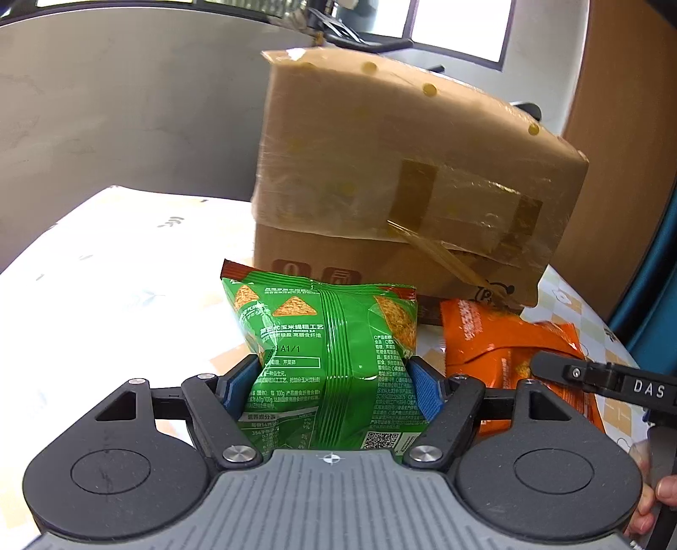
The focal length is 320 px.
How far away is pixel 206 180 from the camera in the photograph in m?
1.212

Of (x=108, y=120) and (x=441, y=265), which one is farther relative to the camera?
(x=108, y=120)

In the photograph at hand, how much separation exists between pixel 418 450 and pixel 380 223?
195 mm

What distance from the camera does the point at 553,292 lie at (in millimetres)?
453

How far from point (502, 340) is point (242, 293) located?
159 mm

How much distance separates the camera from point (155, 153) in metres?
0.944

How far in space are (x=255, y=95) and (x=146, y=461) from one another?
1.471 m

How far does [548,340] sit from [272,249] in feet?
0.719

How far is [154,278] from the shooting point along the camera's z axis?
27.8 cm

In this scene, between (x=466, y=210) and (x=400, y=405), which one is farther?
(x=466, y=210)

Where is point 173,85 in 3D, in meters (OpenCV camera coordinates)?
(-0.573, -0.704, 0.851)

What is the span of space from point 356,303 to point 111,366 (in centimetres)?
18.4

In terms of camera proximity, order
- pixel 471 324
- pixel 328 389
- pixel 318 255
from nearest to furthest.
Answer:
pixel 328 389, pixel 471 324, pixel 318 255

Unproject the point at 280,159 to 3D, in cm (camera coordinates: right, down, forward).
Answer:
(-3.9, -8.9, 21.1)

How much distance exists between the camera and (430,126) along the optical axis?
0.196m

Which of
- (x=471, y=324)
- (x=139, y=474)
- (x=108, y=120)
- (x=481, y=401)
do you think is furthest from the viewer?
(x=108, y=120)

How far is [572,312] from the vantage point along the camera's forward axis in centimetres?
40.8

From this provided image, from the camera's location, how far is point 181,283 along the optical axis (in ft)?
0.924

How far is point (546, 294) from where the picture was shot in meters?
0.441

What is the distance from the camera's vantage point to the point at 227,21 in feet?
2.802

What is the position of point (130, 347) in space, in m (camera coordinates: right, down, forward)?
(-0.158, 0.048, 0.205)

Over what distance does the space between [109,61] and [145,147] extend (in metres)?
0.362

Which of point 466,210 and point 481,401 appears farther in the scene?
point 466,210
